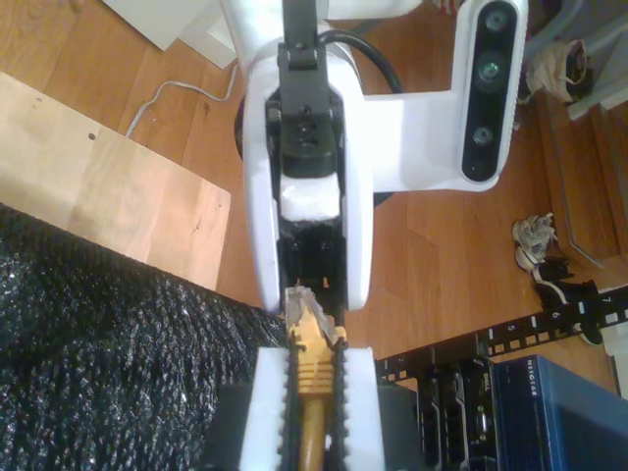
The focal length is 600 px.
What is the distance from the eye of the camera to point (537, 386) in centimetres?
52.0

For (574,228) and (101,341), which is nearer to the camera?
(101,341)

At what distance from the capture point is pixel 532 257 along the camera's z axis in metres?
2.926

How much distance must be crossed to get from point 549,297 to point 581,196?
26.53 inches

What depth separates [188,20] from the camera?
178.1 cm

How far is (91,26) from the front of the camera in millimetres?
1725

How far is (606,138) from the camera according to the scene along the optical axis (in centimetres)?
352.1

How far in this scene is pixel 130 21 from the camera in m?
1.814

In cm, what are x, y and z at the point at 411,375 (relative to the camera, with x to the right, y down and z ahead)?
(9.3, 14.7, 61.8)

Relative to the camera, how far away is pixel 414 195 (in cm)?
252.9

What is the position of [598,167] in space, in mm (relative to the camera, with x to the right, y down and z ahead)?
(1615, -385, 3515)

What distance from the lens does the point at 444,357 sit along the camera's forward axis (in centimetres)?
57.9

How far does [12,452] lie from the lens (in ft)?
1.368

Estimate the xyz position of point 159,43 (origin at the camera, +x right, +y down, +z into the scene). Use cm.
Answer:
(-50.3, -59.0, 187.1)

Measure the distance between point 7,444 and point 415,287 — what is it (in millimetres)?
1959

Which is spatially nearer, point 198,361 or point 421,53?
point 198,361

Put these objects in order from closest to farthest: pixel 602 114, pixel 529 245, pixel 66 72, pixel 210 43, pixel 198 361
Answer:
1. pixel 198 361
2. pixel 66 72
3. pixel 210 43
4. pixel 529 245
5. pixel 602 114

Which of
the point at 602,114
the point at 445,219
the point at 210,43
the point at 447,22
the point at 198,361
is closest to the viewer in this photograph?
the point at 198,361

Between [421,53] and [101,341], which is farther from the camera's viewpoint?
[421,53]

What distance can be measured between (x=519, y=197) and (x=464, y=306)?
38.91 inches

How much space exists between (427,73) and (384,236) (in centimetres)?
109.1

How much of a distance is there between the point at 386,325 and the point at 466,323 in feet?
1.647

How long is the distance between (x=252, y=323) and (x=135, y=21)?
1501 mm
